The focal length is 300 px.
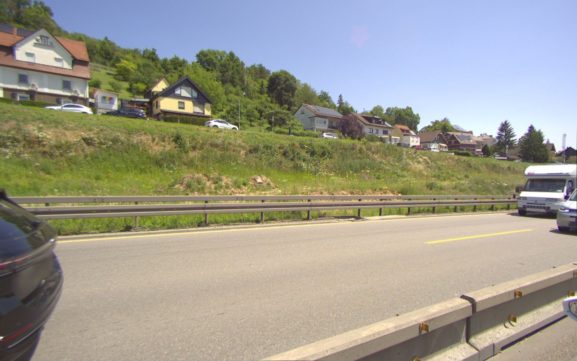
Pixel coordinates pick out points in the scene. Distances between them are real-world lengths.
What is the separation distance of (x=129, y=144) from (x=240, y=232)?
2225cm

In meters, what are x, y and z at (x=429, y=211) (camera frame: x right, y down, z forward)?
(7.05, 1.39, 15.06)

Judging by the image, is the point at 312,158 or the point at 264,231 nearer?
the point at 264,231

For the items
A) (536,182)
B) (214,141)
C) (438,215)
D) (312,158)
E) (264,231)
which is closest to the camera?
(264,231)

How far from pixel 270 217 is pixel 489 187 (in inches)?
1143

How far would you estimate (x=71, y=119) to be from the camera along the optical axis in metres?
26.4

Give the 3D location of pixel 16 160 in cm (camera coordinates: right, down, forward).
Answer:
(-1790, -138, 1931)

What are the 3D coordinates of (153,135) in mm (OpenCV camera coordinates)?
(-12824, -4221, 27708)

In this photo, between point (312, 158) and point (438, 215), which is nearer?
point (438, 215)

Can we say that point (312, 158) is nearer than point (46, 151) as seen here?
No

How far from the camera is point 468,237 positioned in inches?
325

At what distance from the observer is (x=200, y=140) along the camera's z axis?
29655mm

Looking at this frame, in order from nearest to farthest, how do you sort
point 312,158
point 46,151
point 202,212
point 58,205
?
1. point 58,205
2. point 202,212
3. point 46,151
4. point 312,158

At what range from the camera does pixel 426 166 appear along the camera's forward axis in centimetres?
4773

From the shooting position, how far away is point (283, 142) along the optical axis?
3578 cm

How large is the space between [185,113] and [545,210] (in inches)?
1969

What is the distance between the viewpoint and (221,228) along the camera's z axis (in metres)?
8.60

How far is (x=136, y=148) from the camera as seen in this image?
24.7m

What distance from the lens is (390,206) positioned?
14754mm

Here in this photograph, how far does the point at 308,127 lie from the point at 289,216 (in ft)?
209

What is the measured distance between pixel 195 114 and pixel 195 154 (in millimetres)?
30155

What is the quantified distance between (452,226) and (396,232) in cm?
275

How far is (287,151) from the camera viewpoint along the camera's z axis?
3481 cm
